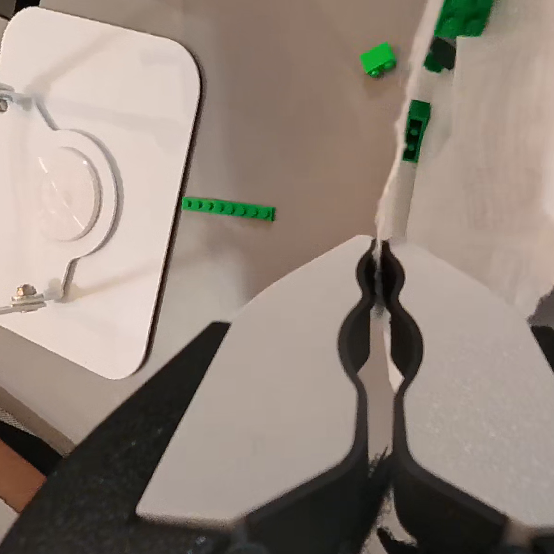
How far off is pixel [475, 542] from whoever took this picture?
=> 2.5 inches.
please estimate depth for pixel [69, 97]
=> 14.9 inches.
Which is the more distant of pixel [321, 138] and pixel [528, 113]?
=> Pixel [321, 138].
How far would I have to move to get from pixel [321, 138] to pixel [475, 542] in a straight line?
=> 10.1 inches.
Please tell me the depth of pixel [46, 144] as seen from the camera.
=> 15.3 inches.
